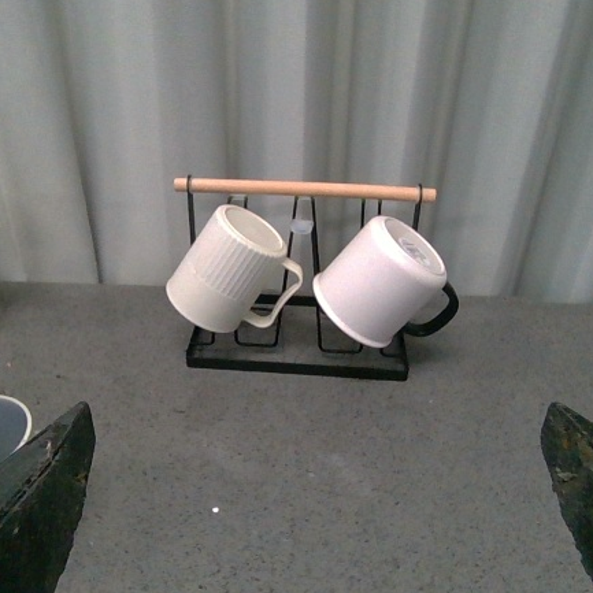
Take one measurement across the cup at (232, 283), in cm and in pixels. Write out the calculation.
True span ≈ 11.4 cm
Endpoints: (202, 328), (271, 228)
Span in the image = √((271 - 202)² + (328 - 228)²) = 121 px
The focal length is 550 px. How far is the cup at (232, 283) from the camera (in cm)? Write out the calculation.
Distance = focal length · true span / span in the image = 550 · 11.4 / 121 = 51.8 cm
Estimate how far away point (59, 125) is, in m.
0.601
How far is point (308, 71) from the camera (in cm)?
56.6
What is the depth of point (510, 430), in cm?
48.5
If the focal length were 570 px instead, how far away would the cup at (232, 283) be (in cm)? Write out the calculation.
Distance = focal length · true span / span in the image = 570 · 11.4 / 121 = 53.7 cm
